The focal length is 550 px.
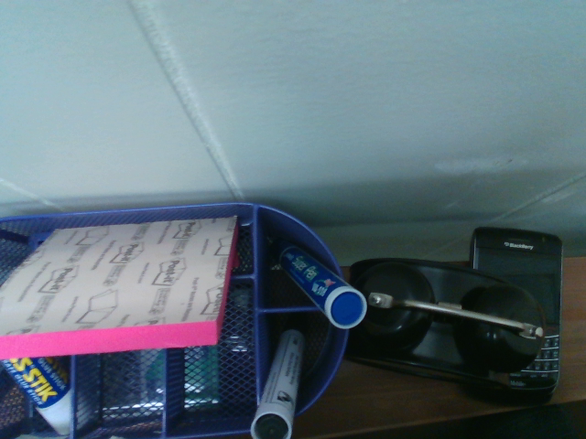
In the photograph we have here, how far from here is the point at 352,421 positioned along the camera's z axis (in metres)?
0.353

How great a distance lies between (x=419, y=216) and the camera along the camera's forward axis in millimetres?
359

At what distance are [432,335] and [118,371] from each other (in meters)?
0.171

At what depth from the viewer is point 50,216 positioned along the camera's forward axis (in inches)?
11.48

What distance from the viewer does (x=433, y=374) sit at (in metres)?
0.295

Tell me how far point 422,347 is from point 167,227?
0.483 feet

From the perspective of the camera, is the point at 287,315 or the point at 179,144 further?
the point at 287,315

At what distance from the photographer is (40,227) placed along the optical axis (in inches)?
11.86

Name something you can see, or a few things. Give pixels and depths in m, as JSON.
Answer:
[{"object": "pink-edged sticky-note block", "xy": [118, 274], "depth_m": 0.260}]

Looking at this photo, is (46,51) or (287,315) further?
(287,315)

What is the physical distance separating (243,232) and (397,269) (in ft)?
0.306

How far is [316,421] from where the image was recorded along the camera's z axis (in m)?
0.354

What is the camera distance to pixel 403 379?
35.8 centimetres

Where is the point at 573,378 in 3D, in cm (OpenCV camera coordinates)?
(18.2, 10.7, 36.4)

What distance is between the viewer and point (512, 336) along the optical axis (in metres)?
0.257

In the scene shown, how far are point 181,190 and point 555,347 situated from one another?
24.7cm

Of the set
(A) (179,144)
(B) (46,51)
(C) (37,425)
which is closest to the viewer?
(B) (46,51)

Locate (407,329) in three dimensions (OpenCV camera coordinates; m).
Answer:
(0.054, 0.055, 0.263)
